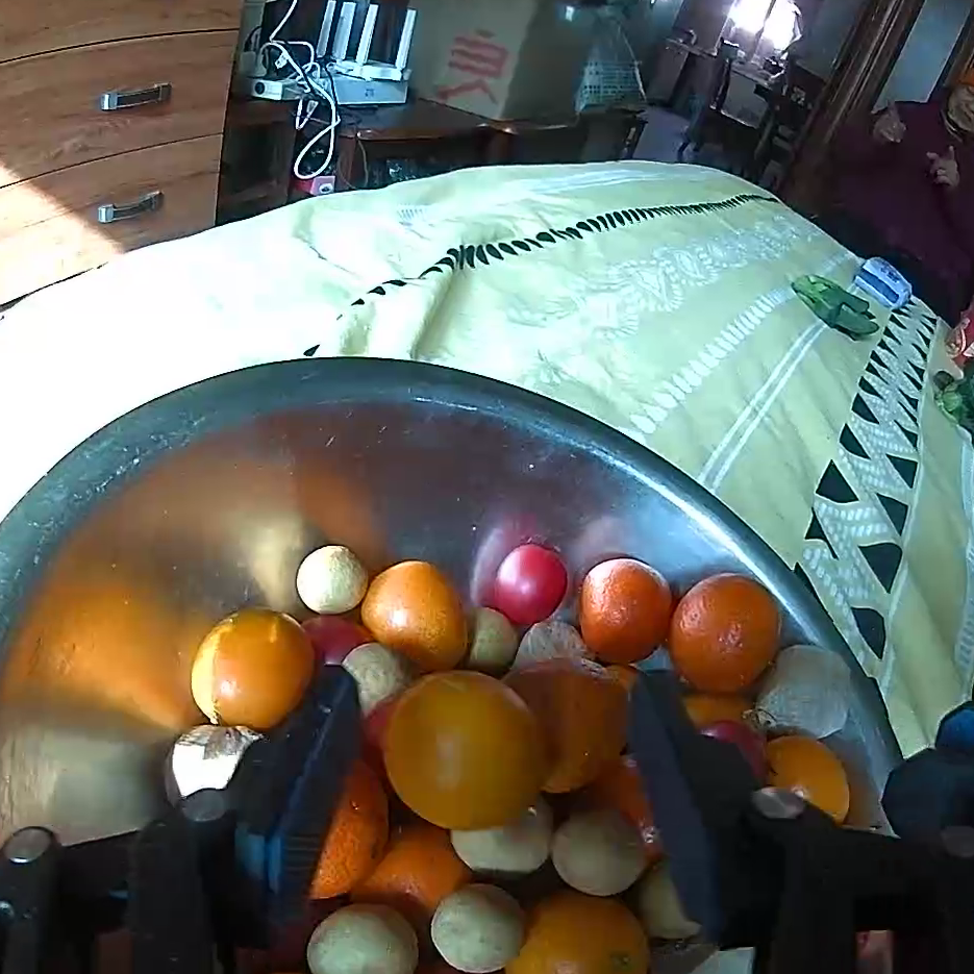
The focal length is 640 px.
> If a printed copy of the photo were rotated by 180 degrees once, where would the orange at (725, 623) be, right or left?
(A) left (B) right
A
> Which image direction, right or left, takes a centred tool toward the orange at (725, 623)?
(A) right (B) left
A
